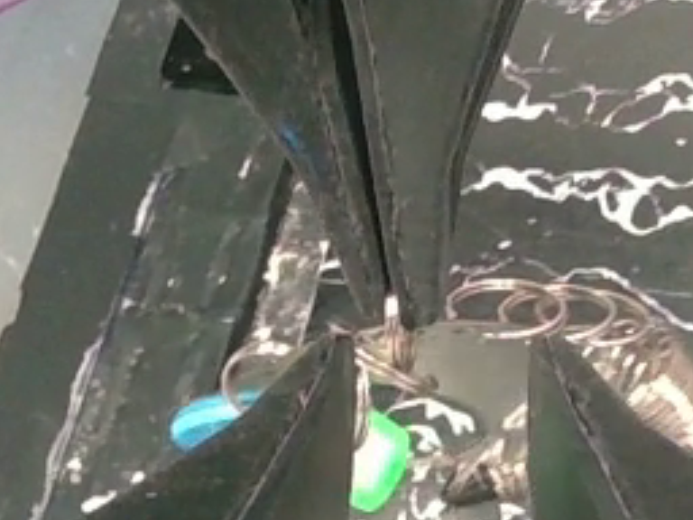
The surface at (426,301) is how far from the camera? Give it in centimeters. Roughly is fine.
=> About 17 cm.
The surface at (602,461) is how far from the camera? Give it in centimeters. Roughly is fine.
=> About 10 cm.
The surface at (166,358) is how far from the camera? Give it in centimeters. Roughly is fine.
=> About 49 cm.
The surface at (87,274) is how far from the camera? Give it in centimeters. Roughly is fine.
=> About 52 cm.
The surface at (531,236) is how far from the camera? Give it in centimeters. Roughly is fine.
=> About 45 cm.
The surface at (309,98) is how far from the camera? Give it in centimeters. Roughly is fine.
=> About 14 cm.
